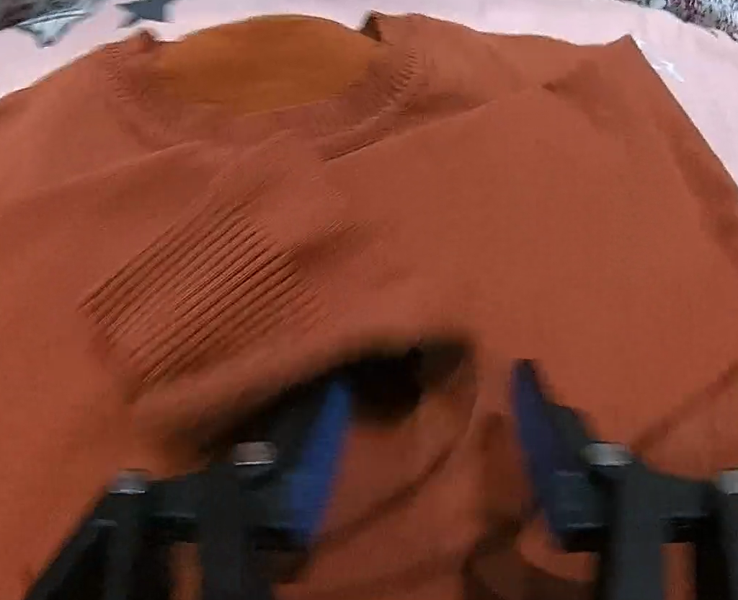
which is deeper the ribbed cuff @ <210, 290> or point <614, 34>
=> I think point <614, 34>.
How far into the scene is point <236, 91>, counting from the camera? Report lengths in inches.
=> Roughly 6.8 in from the viewpoint.
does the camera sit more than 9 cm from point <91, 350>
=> Yes.
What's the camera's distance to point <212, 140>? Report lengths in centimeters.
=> About 16.9 cm.
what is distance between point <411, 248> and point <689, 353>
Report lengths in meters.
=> The distance is about 0.125 m.
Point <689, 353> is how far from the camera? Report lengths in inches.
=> Looks like 5.9 in.
